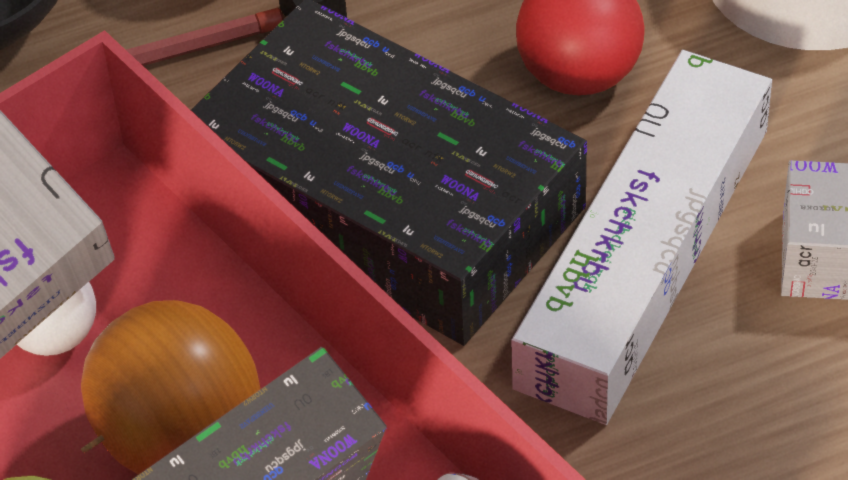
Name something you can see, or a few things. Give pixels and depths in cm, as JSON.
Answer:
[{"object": "box", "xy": [640, 237], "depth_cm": 108.8}]

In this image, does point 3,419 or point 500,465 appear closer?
point 500,465

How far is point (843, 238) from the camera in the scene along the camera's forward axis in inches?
42.62

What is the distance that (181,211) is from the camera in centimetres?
115.5

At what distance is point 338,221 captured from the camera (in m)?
1.09

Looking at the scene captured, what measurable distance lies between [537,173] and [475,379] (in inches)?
5.37

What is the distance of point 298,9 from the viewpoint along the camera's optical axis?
1170 mm

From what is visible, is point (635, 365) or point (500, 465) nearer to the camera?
point (500, 465)

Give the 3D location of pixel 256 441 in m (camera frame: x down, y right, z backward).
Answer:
(0.074, -0.062, -0.904)

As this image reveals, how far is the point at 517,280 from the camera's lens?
44.06 inches

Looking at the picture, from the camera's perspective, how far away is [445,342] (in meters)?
1.10

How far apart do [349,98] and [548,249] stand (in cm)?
11.5

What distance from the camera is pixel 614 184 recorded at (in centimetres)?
110.8

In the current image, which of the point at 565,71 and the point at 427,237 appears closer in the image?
the point at 427,237

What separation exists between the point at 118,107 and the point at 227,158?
102 mm

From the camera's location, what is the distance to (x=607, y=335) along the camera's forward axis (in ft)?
3.46

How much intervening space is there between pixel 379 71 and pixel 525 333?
0.16 meters

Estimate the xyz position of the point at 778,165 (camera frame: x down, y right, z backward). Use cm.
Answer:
(-3.5, 16.8, -116.1)
